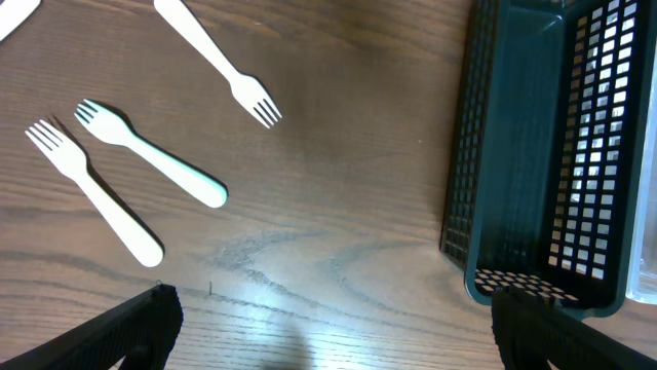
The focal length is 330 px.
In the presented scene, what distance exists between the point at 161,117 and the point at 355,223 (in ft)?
0.685

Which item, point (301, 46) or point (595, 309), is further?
point (301, 46)

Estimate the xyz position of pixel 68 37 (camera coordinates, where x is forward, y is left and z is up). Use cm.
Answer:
(30.4, 24.2, 13.6)

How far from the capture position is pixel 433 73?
332 millimetres

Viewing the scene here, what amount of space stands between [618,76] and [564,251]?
155 millimetres

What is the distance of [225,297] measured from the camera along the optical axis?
0.315 meters

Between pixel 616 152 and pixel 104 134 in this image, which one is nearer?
pixel 616 152

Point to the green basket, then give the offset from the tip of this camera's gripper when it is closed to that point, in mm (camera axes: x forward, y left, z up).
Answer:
(534, 154), offset (242, -208, 65)

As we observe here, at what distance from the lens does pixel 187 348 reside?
1.024 feet

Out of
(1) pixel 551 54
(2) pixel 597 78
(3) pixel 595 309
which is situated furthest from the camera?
(1) pixel 551 54

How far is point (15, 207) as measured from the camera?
0.300 meters

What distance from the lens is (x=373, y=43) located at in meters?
0.327

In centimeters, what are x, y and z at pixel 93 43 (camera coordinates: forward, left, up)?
(30.6, 22.0, 13.1)

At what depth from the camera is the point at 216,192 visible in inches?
12.26

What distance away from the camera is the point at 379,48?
327mm

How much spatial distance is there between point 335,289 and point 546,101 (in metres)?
0.286

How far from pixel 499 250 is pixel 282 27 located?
1.007 ft

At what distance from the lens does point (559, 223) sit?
1.031ft
